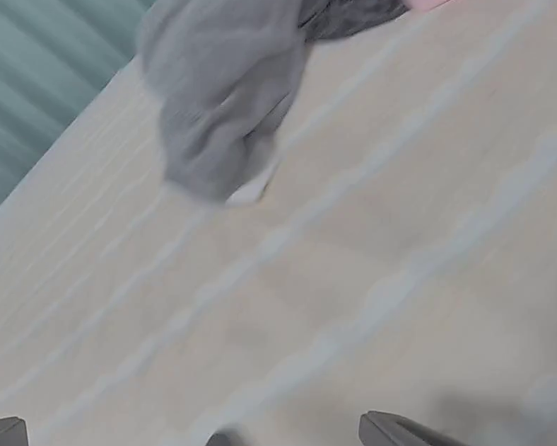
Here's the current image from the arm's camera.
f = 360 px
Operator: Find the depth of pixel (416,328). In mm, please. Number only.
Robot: 157
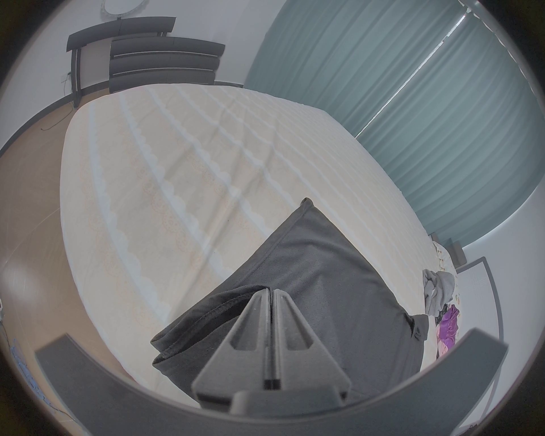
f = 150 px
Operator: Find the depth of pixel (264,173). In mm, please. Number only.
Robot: 253
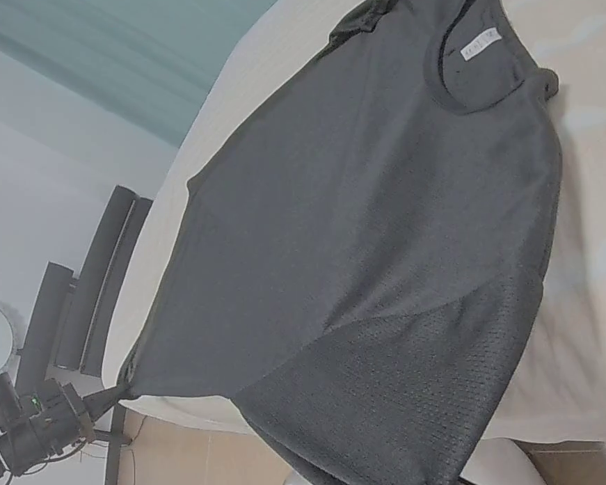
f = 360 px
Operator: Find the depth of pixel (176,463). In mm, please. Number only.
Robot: 1461
